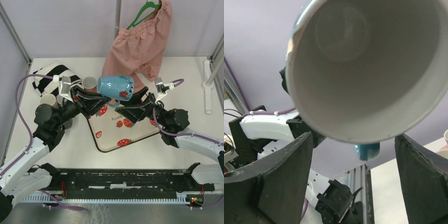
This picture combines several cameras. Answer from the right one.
Prompt: What direction, left or right, puts the gripper in line with the mug at (368, 70)?
Response: right

Prompt: What's the distance to the mug at (368, 70) from the camera position? [millimetres] Leave out the unit.
Response: 156

